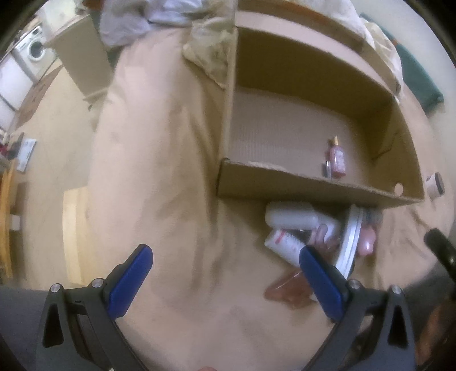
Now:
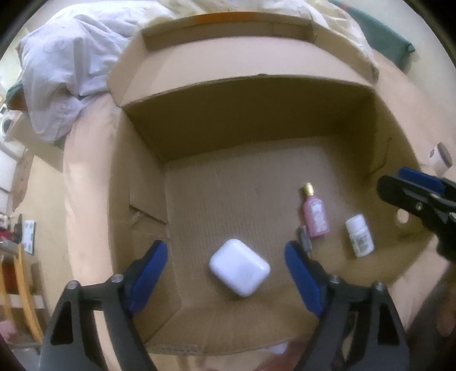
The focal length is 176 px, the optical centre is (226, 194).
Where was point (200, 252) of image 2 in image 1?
[248, 152]
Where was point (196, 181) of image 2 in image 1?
[255, 104]
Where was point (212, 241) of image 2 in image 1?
[260, 147]
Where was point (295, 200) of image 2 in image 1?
[324, 146]
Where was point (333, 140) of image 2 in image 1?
[355, 124]
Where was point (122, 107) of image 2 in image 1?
[237, 27]
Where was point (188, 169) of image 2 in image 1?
[250, 95]
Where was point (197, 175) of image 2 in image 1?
[256, 101]
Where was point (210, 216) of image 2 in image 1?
[262, 129]
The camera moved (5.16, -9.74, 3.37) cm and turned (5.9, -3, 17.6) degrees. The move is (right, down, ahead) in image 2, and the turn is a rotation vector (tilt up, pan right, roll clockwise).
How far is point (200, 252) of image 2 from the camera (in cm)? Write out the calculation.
In image 1: (248, 152)
Lens distortion: small
Without the rotation = (248, 152) rotated by (-5.9, 3, -17.6) degrees = (246, 164)
Parallax in y = 164 - 252 = -88 px
Pixels from centre = 164 - 194 = -30 px
Depth = (focal length * move down - pixels from centre * move ahead) / parallax = (176 * (-9.74) - (-30) * 3.37) / (-88) = (-1714.24 - (-101.1)) / (-88) = -1613.14 / (-88) = 18.3 cm
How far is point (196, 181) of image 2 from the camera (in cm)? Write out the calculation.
In image 1: (255, 104)
Lens distortion: too large to triangulate
Depth ~ 20.3 cm
